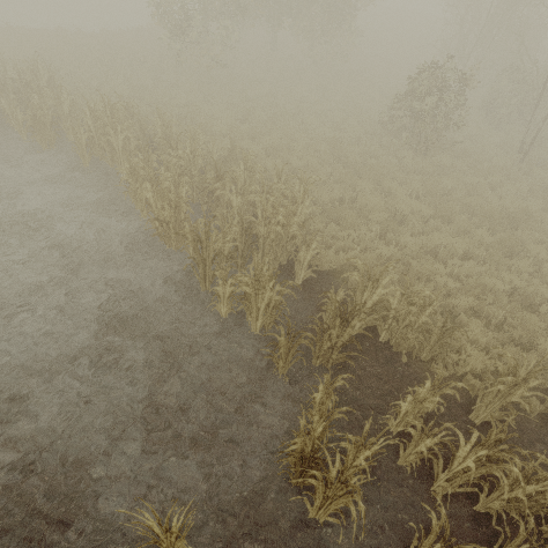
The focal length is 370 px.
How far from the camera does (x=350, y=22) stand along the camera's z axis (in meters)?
21.4

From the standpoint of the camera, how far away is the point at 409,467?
546 cm

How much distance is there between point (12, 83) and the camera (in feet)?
44.8

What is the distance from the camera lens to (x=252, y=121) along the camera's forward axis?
52.0 ft

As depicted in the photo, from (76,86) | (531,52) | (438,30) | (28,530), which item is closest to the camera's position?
(28,530)

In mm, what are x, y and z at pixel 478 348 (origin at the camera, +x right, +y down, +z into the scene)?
(4173, 1570, 7744)

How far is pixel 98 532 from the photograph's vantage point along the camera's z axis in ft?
15.0

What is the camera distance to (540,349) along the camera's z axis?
7.68 metres

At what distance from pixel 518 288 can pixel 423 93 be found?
28.4 ft

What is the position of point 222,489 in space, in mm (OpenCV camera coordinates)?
(-771, 3231, 5213)

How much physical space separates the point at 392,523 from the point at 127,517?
3.81 m

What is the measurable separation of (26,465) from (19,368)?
6.22ft

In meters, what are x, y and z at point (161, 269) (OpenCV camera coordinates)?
(-2.72, -0.07, 8.78)

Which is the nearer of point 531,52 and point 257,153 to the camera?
point 257,153

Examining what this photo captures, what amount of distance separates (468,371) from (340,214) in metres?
5.41

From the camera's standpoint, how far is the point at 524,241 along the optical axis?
452 inches

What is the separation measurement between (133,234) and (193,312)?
10.8ft

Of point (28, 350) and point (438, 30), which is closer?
point (28, 350)

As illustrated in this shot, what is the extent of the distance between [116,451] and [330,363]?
4.05 meters

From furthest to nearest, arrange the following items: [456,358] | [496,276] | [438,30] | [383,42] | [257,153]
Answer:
[438,30]
[383,42]
[257,153]
[496,276]
[456,358]

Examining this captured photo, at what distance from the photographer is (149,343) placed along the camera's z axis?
7.08 m

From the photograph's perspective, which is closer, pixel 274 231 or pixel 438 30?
pixel 274 231
